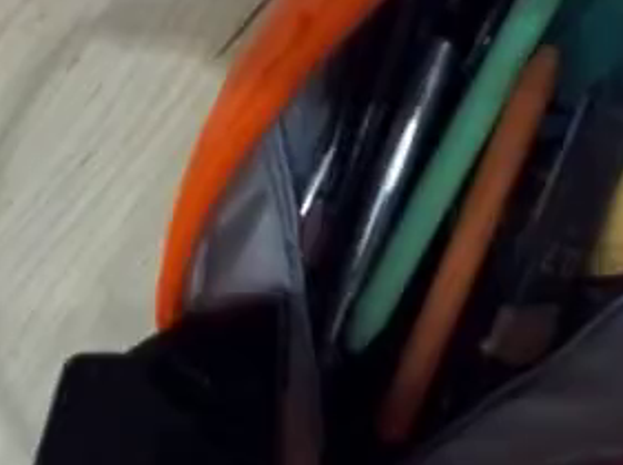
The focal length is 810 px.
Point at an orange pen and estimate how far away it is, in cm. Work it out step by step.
Position in the image: (475, 233)
Endpoints: (390, 442), (548, 47)
Apparent span = √((548 - 390)² + (442 - 47)²) = 425 px
True span ≈ 11.6 cm
Distance from the camera = focal length × true span / apparent span = 810 × 11.6 / 425 = 22.1 cm
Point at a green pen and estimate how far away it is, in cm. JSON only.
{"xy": [464, 142], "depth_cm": 21.0}
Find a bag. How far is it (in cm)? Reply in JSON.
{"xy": [256, 114], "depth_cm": 17.4}
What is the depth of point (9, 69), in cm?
26.2
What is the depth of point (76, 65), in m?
0.261
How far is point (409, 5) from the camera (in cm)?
21.7
